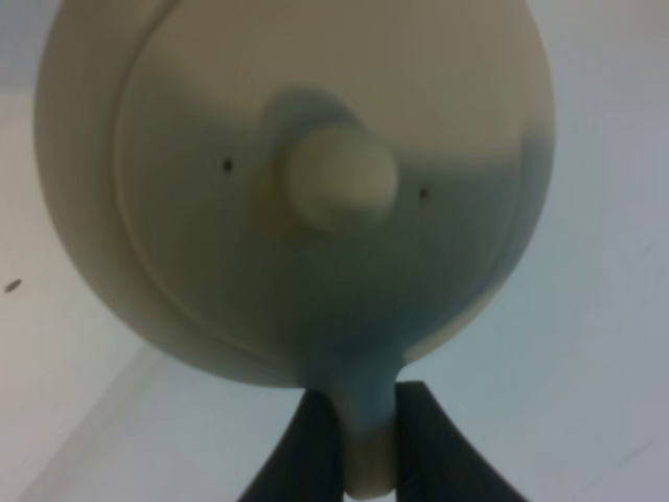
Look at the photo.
Work out how far the surface at column 115, row 380 is from the camera's viewpoint. Roughly is fine. Spell it out. Answer: fifty centimetres
Depth-wise, the surface at column 100, row 462 or the surface at column 1, row 352: which comes first? Answer: the surface at column 1, row 352
distance the surface at column 3, row 112 and the surface at column 229, row 463
Roughly is fine. Spell it out. Answer: thirty-five centimetres
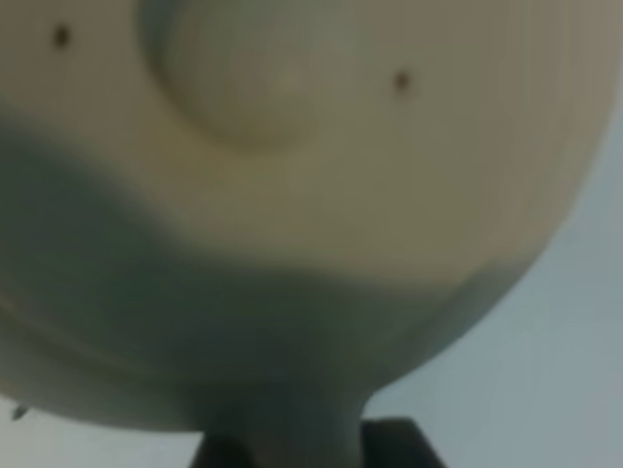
Work out how far the surface at column 509, row 358 is from the camera's viewpoint. Roughly is fine. Spell it out. Answer: forty-four centimetres
distance the surface at column 440, row 386 and the surface at column 469, row 456
Roughly is fine. Spell it out. Answer: three centimetres
